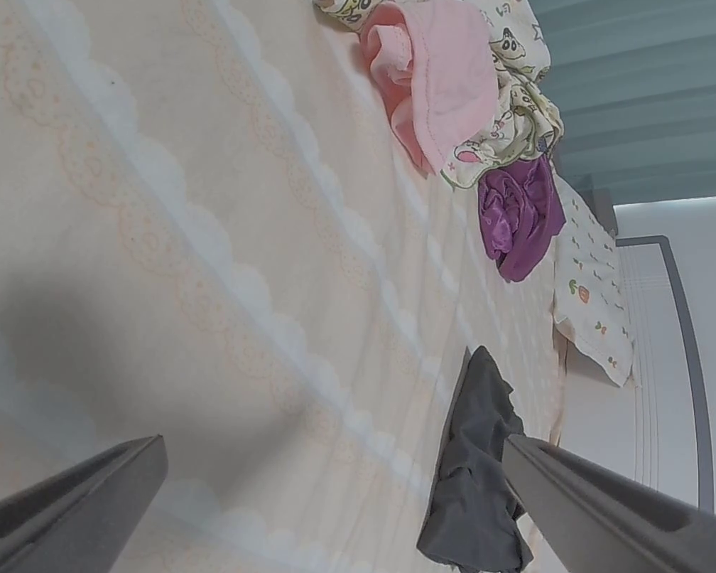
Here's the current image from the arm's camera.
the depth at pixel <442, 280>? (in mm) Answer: 307 millimetres
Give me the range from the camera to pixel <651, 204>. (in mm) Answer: 1447 millimetres
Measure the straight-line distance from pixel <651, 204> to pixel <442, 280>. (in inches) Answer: 69.7 inches
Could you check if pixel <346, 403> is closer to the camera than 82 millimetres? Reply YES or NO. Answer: NO
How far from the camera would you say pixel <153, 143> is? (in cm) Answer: 10.7 centimetres
